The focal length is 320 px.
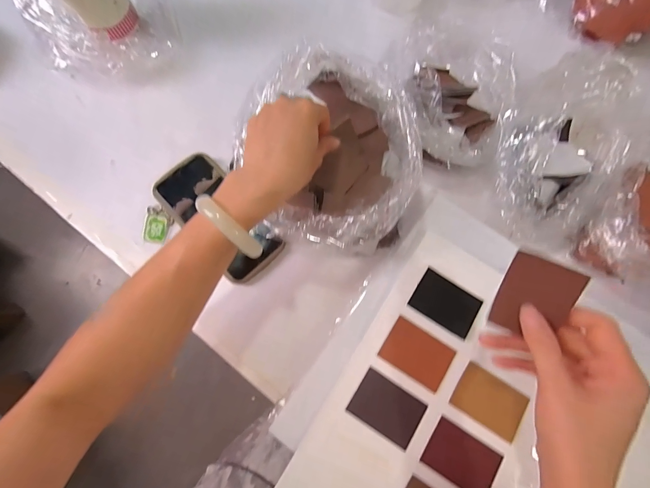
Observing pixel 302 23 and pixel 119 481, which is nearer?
pixel 302 23

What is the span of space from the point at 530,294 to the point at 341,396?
7.51 inches

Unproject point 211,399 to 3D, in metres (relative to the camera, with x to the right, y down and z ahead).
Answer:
(-0.368, 0.503, 1.049)

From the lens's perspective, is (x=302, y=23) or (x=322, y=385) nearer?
(x=322, y=385)

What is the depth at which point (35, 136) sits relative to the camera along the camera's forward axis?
0.43 metres

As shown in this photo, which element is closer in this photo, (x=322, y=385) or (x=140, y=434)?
(x=322, y=385)

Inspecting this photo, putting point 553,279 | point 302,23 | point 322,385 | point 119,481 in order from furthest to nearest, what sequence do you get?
point 119,481 → point 302,23 → point 322,385 → point 553,279

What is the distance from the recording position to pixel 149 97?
431 mm

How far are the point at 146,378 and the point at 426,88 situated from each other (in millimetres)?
392

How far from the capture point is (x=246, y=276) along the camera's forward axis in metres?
0.37

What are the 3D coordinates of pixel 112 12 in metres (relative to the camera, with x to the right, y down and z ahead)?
(-0.278, -0.303, 0.423)

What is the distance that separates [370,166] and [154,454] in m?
1.12

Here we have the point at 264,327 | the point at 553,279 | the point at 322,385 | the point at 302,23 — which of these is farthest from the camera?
the point at 302,23

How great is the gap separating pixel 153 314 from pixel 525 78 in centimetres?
46.2

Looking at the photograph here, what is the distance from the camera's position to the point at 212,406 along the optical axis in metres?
1.04

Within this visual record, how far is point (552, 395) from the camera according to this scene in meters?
0.22

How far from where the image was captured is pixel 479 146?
36.7 cm

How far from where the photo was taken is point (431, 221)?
36.0 centimetres

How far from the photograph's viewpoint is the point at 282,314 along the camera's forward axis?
14.36 inches

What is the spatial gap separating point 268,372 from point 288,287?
0.09 m

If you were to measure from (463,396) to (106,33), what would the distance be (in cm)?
59.6

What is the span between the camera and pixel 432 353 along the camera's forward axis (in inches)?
13.00

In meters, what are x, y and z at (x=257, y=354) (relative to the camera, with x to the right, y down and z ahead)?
(-0.074, 0.121, 0.353)
